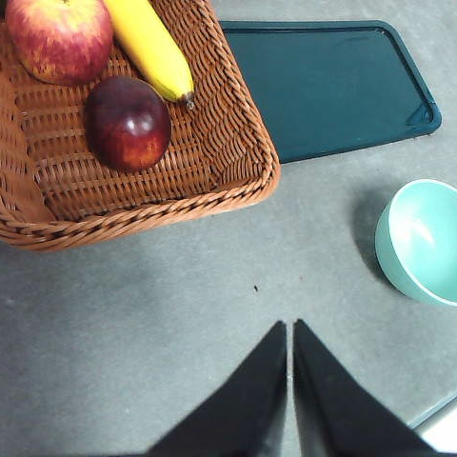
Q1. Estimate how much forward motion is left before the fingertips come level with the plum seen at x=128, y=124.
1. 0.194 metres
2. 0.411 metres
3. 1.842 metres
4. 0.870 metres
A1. 1.

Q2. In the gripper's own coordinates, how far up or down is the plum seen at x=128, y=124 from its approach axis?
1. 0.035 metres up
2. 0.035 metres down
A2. 1.

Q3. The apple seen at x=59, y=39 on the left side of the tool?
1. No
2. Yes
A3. 2.

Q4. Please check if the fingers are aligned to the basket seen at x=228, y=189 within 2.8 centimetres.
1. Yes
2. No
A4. 2.

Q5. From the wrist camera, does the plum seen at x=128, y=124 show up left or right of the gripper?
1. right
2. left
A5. 2.

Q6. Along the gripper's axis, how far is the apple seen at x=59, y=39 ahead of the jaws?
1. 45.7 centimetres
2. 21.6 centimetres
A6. 2.

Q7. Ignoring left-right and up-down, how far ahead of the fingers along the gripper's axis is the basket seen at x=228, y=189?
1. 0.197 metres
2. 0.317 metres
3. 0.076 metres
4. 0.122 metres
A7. 1.

